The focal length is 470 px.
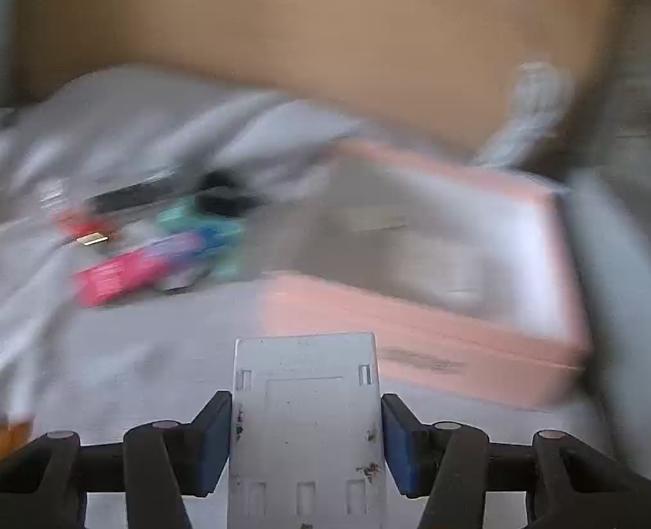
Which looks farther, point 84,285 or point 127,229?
point 127,229

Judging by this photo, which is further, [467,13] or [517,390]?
[467,13]

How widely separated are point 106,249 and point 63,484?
0.328 meters

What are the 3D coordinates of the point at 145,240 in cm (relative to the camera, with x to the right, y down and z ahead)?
(-14.5, -2.1, 37.1)

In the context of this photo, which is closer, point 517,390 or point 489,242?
point 517,390

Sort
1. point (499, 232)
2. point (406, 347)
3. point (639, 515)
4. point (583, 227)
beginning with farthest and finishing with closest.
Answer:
1. point (499, 232)
2. point (583, 227)
3. point (406, 347)
4. point (639, 515)

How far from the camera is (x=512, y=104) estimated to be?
1.462 feet

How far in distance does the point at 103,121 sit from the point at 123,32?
11.4 centimetres

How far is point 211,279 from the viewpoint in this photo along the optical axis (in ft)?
1.165

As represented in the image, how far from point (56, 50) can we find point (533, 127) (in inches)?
20.51

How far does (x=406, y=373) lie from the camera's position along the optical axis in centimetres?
29.6

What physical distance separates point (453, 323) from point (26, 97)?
1.808 ft

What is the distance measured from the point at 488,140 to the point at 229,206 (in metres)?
0.274

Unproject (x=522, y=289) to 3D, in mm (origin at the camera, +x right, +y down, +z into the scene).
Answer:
(170, 20, 389)

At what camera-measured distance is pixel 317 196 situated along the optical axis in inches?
13.68

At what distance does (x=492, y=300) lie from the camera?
371mm

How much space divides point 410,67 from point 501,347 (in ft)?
0.980

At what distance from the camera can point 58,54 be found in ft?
1.500

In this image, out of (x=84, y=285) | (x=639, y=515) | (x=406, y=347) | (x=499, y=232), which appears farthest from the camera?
(x=499, y=232)

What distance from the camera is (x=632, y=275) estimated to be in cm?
29.1

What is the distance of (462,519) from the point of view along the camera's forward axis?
60 millimetres

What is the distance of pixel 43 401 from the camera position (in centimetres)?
24.7

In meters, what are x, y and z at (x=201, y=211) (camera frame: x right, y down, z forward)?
(-0.103, -0.045, 0.390)
